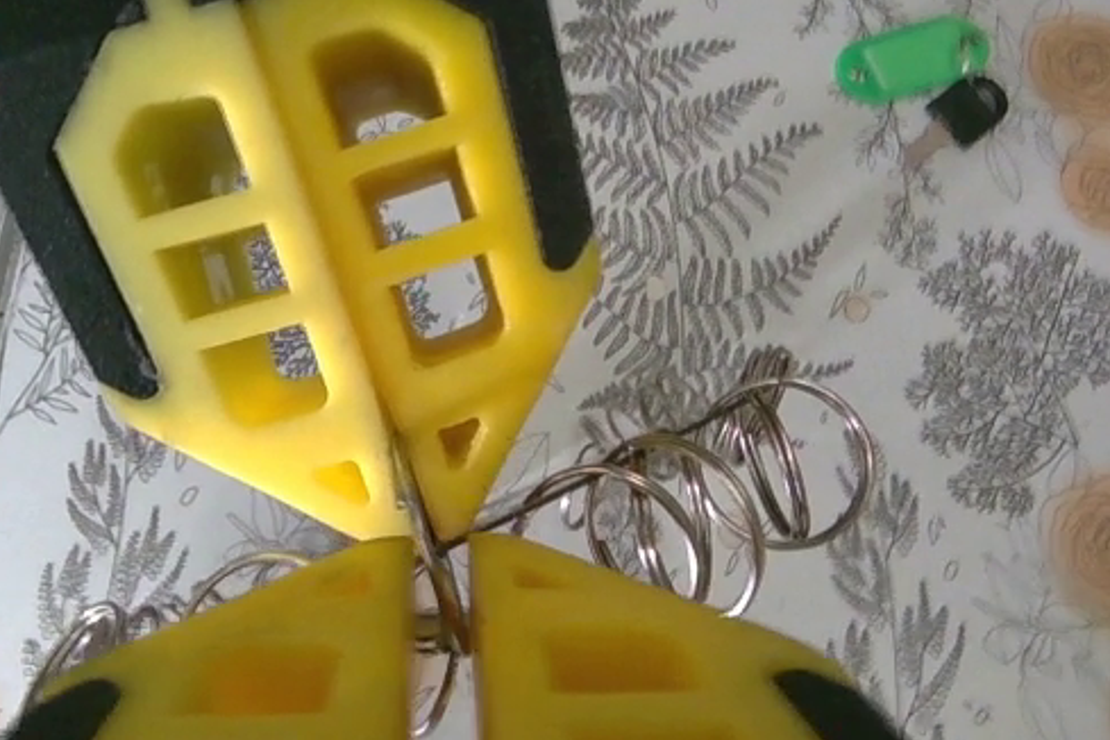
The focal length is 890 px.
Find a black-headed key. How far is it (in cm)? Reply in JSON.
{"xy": [972, 105], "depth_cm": 26.9}
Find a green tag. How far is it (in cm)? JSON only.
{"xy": [927, 57], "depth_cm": 27.1}
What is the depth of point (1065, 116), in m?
0.273
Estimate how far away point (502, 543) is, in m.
0.086
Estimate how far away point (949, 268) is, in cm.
25.7
